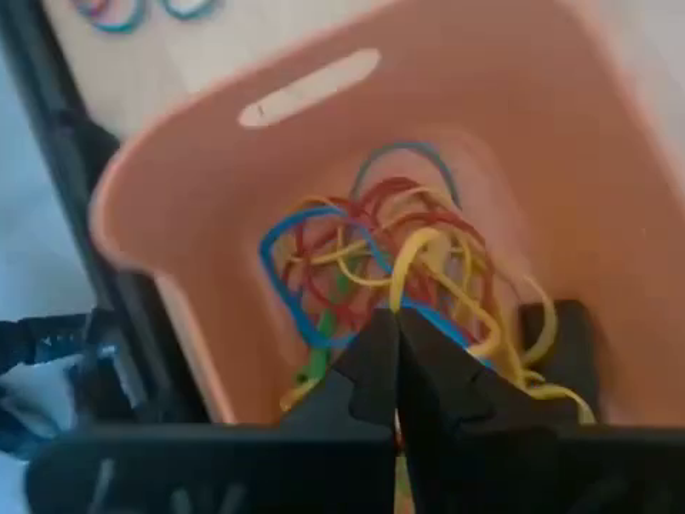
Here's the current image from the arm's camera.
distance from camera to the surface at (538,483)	4.1 cm
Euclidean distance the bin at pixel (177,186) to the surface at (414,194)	9.2 cm
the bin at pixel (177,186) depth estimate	14.5 cm
